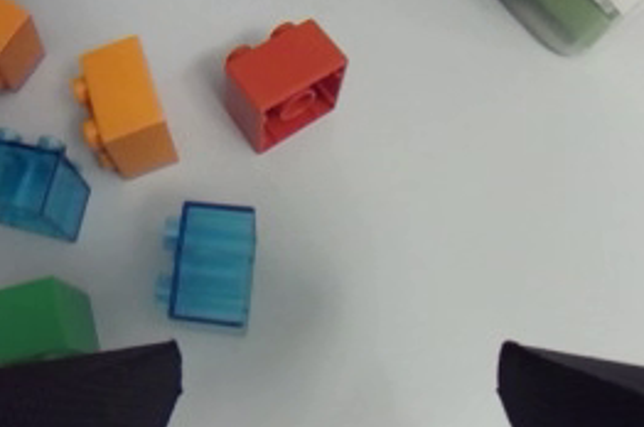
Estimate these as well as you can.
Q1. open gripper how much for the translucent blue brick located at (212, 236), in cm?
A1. 2.0 centimetres

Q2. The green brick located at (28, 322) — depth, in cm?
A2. 12.5 centimetres

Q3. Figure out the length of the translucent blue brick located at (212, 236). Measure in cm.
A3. 3.1 centimetres

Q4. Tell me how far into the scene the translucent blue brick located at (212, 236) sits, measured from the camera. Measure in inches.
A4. 5.5 inches

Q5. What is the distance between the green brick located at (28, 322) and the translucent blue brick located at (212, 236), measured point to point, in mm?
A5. 54 millimetres

